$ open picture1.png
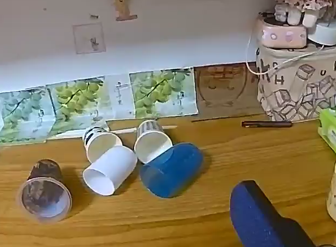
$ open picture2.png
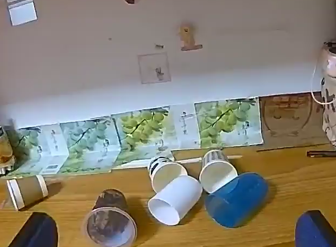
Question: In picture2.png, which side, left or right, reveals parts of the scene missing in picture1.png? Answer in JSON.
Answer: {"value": "left"}

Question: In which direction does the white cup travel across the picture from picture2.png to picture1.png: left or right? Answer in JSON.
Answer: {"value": "left"}

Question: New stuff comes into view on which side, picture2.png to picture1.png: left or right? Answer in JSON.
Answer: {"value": "right"}

